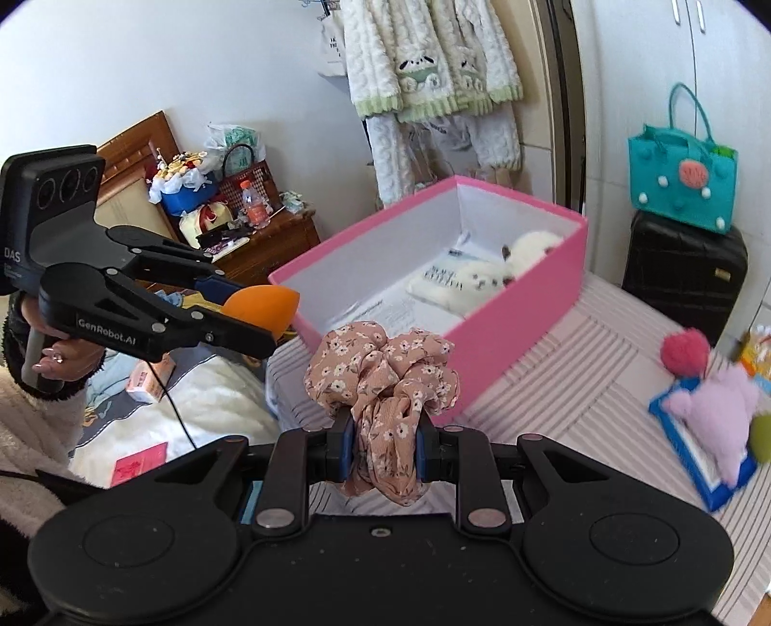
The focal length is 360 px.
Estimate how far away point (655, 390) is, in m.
0.278
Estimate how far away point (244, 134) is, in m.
1.113
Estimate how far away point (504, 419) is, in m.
0.310
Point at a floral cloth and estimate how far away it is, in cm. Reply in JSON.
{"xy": [386, 381], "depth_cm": 13.1}
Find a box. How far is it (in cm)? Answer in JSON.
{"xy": [354, 275], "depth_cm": 43.3}
